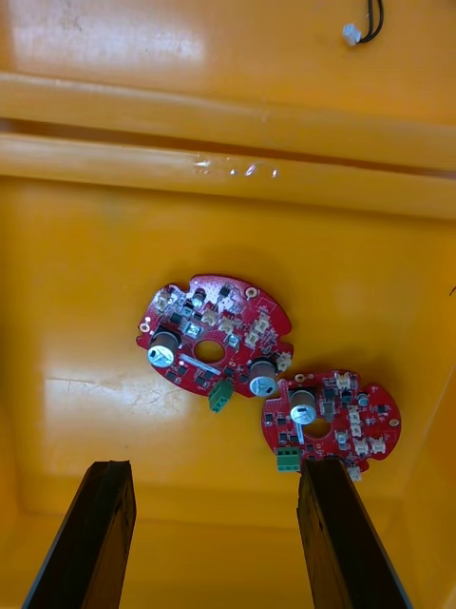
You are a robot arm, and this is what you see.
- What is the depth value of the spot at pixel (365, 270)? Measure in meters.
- 0.221 meters or so.
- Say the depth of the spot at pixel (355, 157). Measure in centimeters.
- The depth is 13.8 centimeters.
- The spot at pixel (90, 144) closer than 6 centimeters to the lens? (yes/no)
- No
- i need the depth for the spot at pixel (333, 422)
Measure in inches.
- Somewhere near 9.9 inches.
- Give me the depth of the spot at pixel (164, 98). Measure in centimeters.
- 13.2 centimeters or so.
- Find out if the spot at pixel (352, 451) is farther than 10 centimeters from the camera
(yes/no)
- Yes
